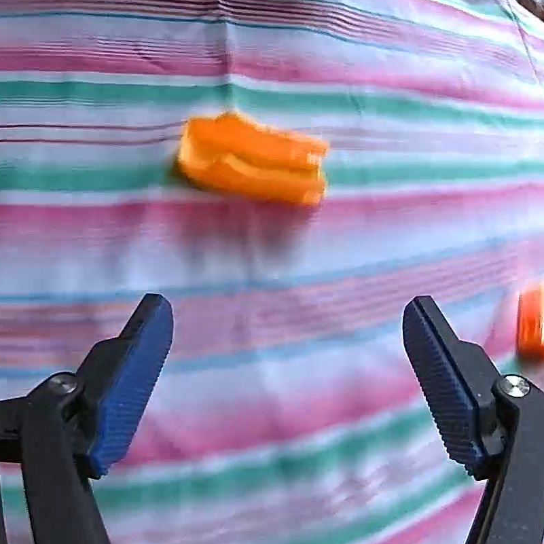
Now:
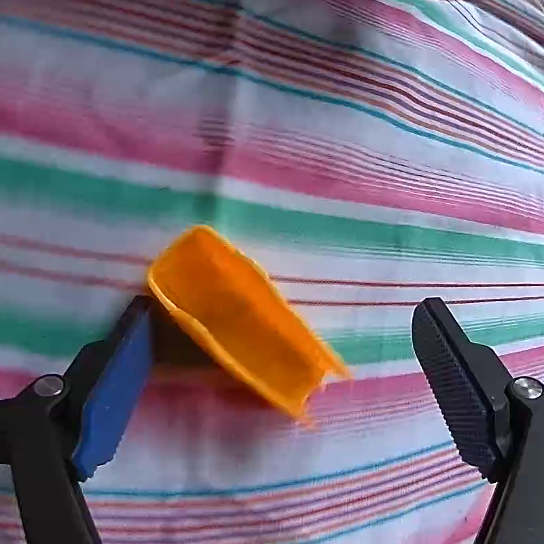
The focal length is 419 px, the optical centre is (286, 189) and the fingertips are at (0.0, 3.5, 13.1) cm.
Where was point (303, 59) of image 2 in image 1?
[264, 9]
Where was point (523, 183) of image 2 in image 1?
[453, 69]
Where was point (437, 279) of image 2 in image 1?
[395, 130]
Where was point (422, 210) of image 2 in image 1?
[371, 87]
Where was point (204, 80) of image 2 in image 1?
[205, 28]
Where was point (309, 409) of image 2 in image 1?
[322, 214]
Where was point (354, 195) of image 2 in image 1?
[319, 79]
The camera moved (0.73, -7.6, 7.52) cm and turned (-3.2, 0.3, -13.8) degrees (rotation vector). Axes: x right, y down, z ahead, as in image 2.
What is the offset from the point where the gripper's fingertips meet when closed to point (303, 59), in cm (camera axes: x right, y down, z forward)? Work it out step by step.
Same point in image 1: (264, 9)
Lens distortion: too large to triangulate
Depth by eye ≈ 17.2 cm
Right of the camera ≈ 0.8 cm
Down from the camera ≈ -5.5 cm
Offset = (right, down, depth) − fingertips = (0.8, -5.5, 17.2) − (0.0, 3.5, 13.1) = (0.8, -9.0, 4.1) cm
Between the fingers? no
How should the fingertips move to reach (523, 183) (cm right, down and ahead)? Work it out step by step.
Same point in image 1: (453, 69)
Lens distortion: too large to triangulate
Depth by eye ≈ 23.1 cm
Right of the camera ≈ 14.8 cm
Down from the camera ≈ -0.4 cm
Offset = (right, down, depth) − fingertips = (14.8, -0.4, 23.1) − (0.0, 3.5, 13.1) = (14.8, -3.9, 10.0) cm
Between the fingers? no
